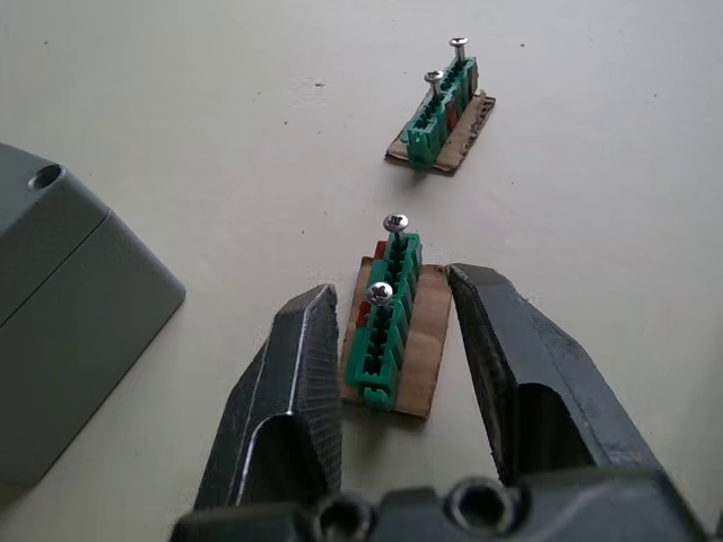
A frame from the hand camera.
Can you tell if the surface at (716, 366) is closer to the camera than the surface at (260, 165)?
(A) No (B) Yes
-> B
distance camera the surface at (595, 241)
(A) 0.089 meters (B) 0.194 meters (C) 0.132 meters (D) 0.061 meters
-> C
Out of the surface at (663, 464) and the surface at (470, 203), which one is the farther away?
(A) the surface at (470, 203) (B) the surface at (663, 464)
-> A
